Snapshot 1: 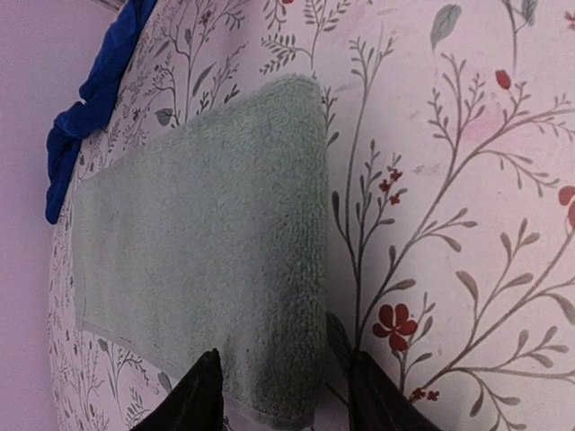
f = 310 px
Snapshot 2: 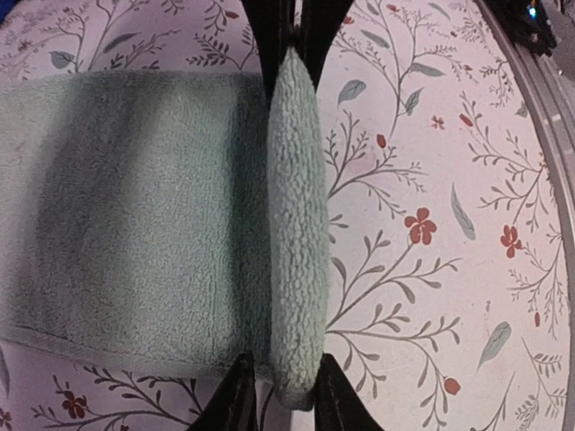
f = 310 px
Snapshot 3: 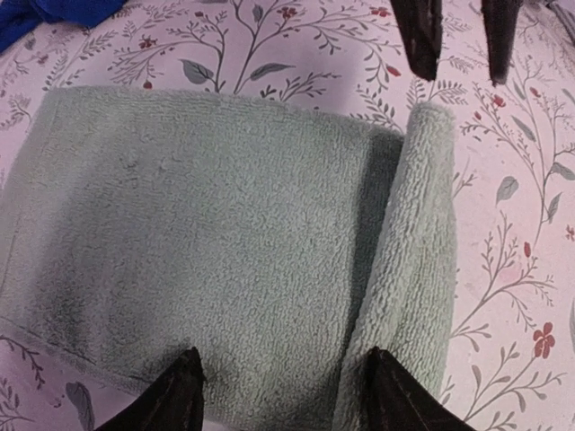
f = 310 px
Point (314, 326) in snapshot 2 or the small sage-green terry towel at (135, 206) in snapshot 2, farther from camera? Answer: The small sage-green terry towel at (135, 206) in snapshot 2.
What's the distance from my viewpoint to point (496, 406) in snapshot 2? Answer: 10.7 centimeters.
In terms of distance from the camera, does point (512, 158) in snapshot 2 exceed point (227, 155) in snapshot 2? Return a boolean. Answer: True
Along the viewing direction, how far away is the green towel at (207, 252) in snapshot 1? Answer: 13.0 centimeters.
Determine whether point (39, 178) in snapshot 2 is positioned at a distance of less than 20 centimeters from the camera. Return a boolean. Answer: True
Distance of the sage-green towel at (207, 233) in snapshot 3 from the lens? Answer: 11.2 centimeters.
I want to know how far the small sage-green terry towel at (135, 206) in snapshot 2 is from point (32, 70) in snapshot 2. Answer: 15.2 centimeters.
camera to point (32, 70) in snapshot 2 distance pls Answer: 14.7 centimeters.
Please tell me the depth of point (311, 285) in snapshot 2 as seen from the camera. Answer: 8.2 centimeters.
